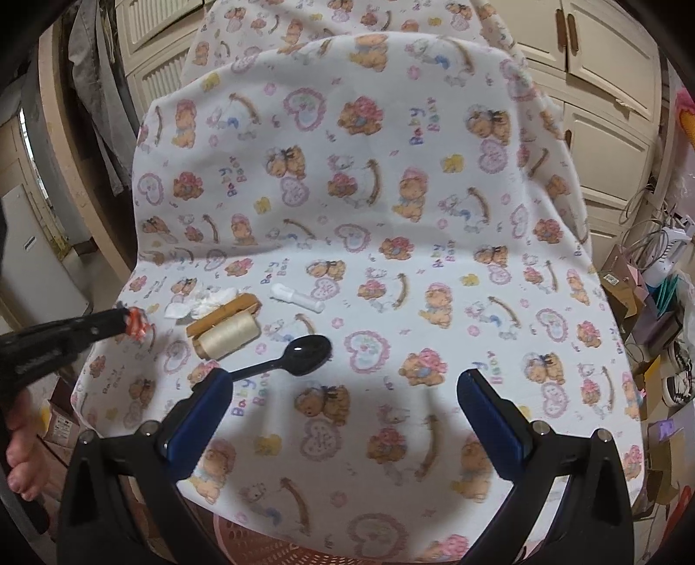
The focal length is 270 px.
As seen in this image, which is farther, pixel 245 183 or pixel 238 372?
pixel 245 183

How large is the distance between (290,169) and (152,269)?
25.8 cm

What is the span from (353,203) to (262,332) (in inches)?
5.26

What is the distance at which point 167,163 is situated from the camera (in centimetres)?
18.5

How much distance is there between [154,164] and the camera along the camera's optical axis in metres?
0.18

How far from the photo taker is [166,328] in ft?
0.74

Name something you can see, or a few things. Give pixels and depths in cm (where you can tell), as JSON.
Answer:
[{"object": "pink basket", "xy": [269, 546]}, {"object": "spoon", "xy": [300, 352], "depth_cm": 18.3}]

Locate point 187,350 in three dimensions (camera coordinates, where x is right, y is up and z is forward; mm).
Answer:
(-141, -51, 204)

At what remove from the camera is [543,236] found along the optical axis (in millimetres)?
213

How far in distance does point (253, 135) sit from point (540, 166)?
0.25 metres

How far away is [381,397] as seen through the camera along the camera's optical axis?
16.4 cm

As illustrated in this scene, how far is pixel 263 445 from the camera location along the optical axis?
0.15 m

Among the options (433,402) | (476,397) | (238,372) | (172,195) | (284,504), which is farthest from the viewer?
(172,195)

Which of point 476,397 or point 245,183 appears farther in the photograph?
point 245,183

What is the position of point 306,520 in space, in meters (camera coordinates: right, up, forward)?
(-0.023, -0.131, 0.111)

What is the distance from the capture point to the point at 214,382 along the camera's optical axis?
0.307 feet

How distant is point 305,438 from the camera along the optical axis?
149 mm

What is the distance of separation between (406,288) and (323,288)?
0.07 meters
